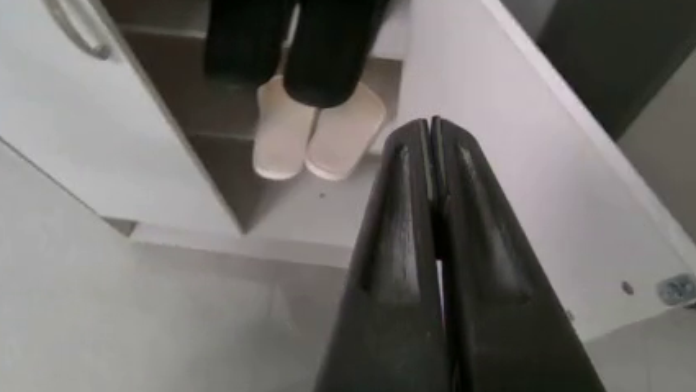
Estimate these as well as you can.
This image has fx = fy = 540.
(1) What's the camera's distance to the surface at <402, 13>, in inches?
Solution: 23.0 in
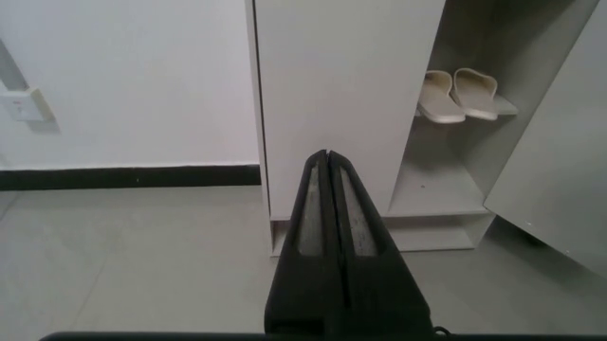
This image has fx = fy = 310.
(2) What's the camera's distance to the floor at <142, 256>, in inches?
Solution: 27.5 in
